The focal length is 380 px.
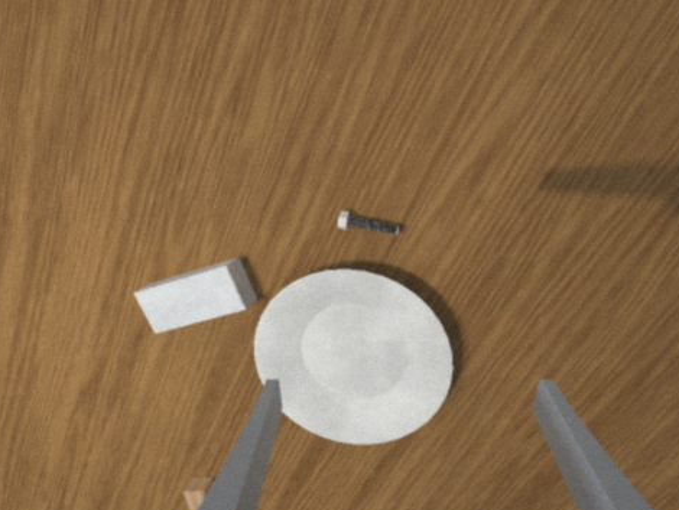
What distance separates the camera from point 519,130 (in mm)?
260

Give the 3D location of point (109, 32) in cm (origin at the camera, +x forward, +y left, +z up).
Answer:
(30.5, 16.8, 16.5)

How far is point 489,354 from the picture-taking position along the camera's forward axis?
12.49 inches

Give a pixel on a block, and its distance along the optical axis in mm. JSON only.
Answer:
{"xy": [197, 491], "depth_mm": 417}

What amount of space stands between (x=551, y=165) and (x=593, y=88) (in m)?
0.054

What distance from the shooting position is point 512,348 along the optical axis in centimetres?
31.1

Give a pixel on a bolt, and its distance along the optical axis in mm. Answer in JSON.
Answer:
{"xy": [367, 224], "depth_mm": 296}

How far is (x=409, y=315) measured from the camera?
309mm

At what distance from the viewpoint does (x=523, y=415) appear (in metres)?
0.328

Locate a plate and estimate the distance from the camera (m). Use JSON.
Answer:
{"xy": [354, 356], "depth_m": 0.341}

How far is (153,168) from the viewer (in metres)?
0.332

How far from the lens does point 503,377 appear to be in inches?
12.63

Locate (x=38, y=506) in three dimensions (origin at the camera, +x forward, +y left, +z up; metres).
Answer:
(0.508, 0.359, -0.305)

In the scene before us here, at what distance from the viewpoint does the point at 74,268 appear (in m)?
0.381

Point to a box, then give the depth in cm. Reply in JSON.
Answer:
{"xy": [197, 295], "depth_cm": 33.3}
